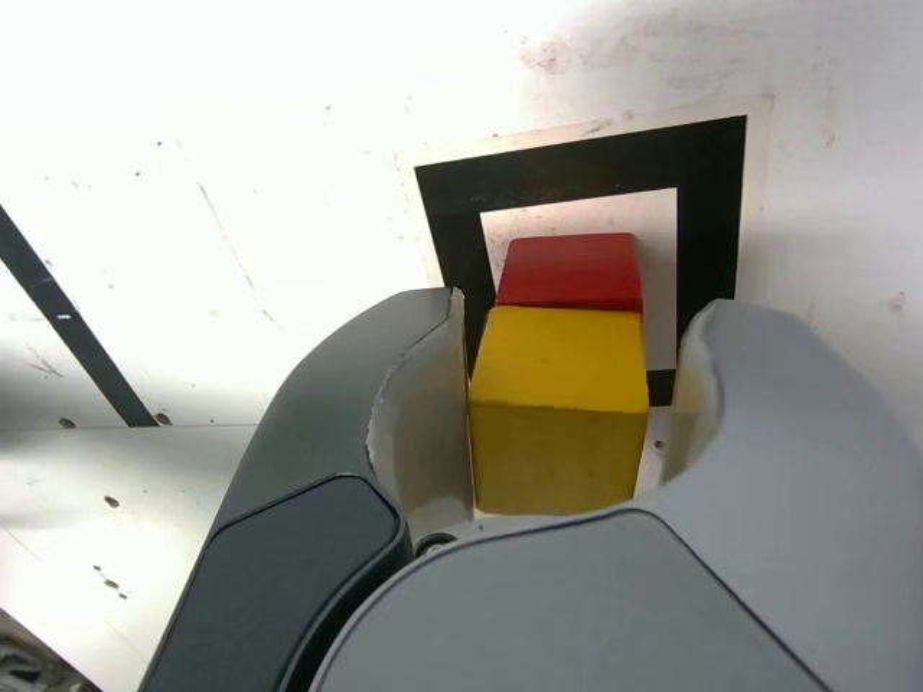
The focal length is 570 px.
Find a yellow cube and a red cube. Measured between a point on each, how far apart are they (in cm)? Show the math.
Yellow cube: pixel (558, 382), depth ≈ 12.8 cm
Red cube: pixel (581, 273), depth ≈ 16.4 cm
Difference across the image ≈ 3.2 cm
Depth difference = 16.4 - 12.8 = 3.6 cm
Straight-line distance = √(difference across the image² + depth difference²) = √(3.2² + 3.6²) = 4.8 cm
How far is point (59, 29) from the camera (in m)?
0.175
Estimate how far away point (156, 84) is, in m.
0.179
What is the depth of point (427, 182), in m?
0.183
